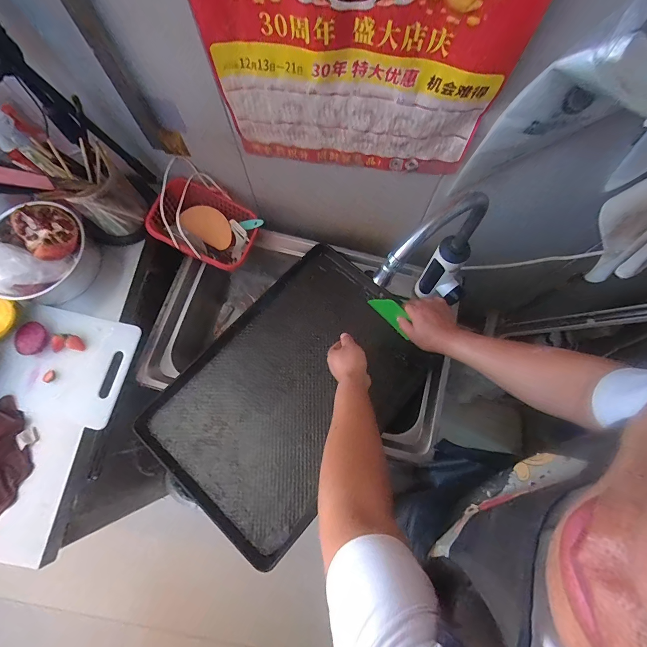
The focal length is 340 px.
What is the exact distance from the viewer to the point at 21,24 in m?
0.483

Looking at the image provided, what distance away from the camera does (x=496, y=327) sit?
3.460ft

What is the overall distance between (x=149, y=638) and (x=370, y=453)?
4.612 ft

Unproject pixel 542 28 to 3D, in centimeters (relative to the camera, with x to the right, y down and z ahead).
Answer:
(21.1, -28.4, 32.3)

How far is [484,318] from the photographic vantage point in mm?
1087

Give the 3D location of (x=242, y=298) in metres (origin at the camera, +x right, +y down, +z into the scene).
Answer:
(-0.237, -0.072, 0.979)

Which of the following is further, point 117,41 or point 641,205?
point 641,205

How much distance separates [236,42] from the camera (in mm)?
466

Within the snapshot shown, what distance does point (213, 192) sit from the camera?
0.771m

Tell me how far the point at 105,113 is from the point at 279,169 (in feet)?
1.065

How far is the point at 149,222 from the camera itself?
2.372 ft

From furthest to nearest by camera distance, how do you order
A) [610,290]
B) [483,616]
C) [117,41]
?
[610,290]
[117,41]
[483,616]

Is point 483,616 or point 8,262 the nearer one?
point 483,616

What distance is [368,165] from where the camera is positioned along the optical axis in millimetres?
637

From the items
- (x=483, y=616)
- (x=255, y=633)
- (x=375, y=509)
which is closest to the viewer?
(x=483, y=616)

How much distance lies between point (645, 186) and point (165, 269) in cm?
97.2

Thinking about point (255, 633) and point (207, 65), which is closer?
point (207, 65)

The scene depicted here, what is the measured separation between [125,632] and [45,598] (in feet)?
1.050

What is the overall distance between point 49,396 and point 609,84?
3.204ft

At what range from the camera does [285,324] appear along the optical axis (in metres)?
0.806

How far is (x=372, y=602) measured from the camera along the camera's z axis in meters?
0.254

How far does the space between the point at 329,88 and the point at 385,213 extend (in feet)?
1.017

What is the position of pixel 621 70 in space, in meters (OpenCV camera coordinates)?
(0.299, -0.253, 0.336)
